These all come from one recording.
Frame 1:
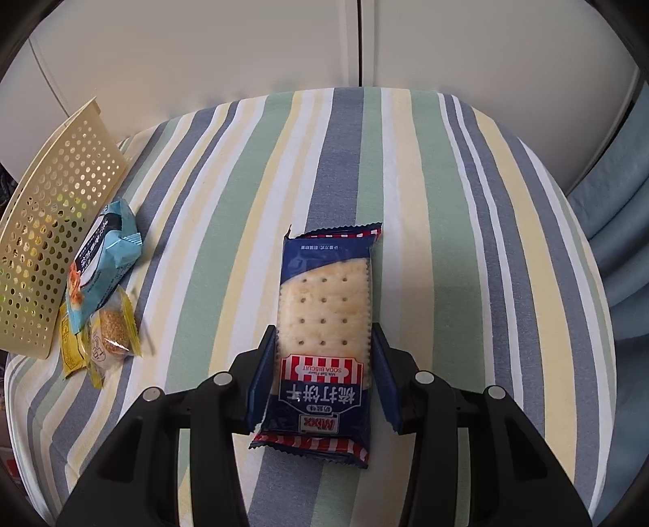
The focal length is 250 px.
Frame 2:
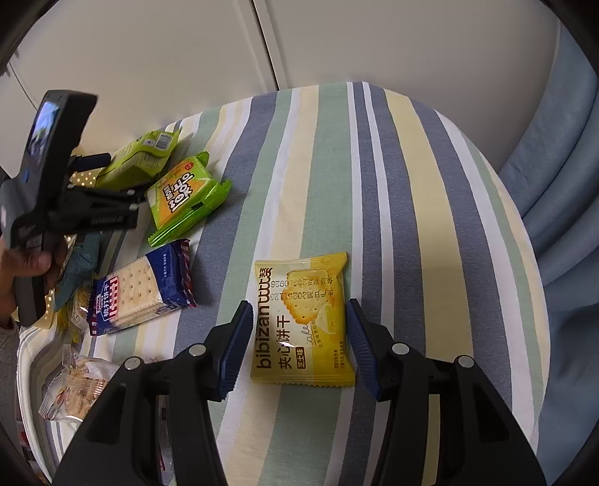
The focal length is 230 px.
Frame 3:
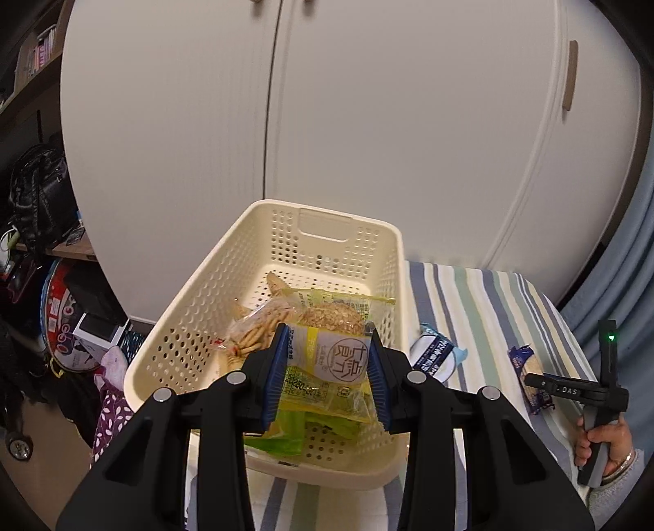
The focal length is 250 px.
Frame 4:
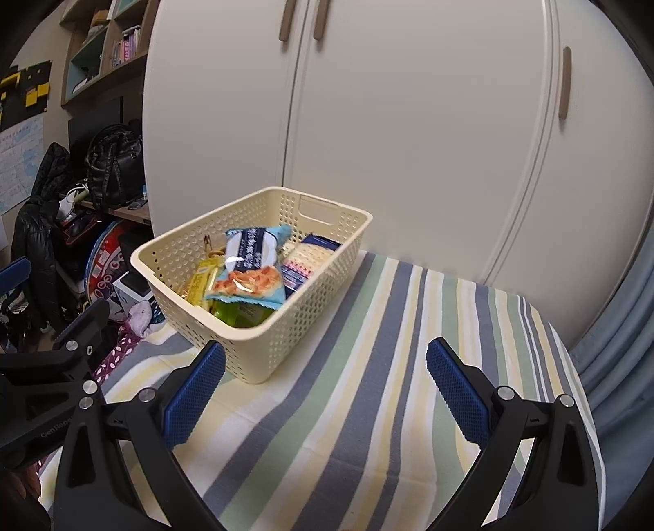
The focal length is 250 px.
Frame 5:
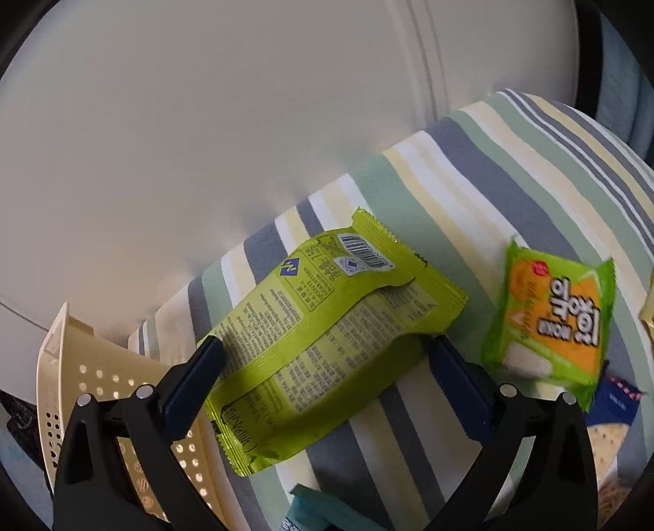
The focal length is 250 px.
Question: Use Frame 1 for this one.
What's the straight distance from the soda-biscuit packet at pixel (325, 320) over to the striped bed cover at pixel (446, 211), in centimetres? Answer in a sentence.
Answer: Between the soda-biscuit packet at pixel (325, 320) and the striped bed cover at pixel (446, 211), the distance is 11.0 cm.

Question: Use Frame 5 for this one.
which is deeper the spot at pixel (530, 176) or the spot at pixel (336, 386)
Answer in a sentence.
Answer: Of the spot at pixel (530, 176) and the spot at pixel (336, 386), the more remote from the camera is the spot at pixel (530, 176).

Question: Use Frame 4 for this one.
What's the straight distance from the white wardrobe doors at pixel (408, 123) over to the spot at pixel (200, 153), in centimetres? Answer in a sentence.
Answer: The distance from the white wardrobe doors at pixel (408, 123) to the spot at pixel (200, 153) is 43.7 cm.

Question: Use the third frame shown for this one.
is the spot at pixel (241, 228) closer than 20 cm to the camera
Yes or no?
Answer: No

